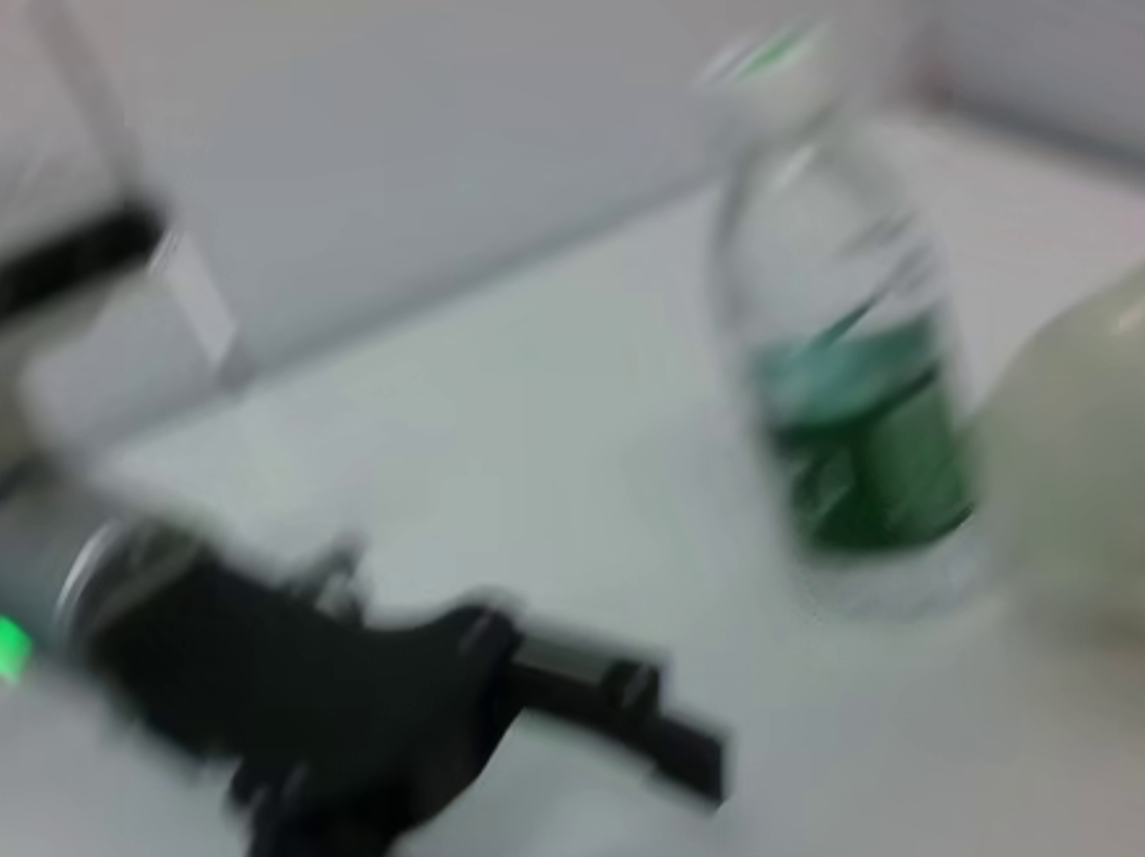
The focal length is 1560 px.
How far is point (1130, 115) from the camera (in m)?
0.681
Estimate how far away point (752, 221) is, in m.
0.425
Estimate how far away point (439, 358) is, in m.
0.771
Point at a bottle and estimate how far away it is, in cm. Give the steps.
Pixel: (827, 286)
Edge pixels: (766, 43), (909, 616)
Apparent span = sqrt((909 - 766)^2 + (616 - 43)^2) = 591 px
Real span ≈ 17.4 cm
Distance = focal length * real span / apparent span = 1560 * 17.4 / 591 = 45.9 cm
